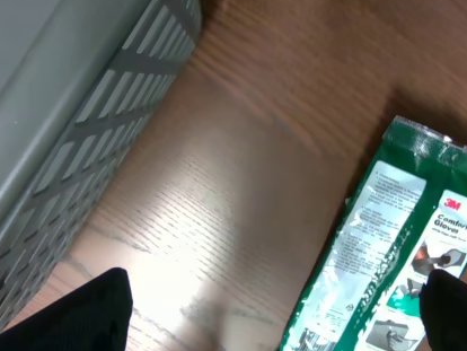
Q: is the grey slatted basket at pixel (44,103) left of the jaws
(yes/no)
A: Yes
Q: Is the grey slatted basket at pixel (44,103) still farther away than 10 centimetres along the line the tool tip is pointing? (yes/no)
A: No
